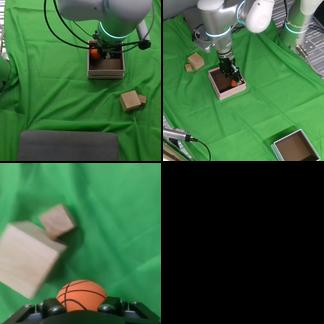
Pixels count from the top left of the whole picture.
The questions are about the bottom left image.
The small brown block at 56,220 is roughly 3.2 cm across.
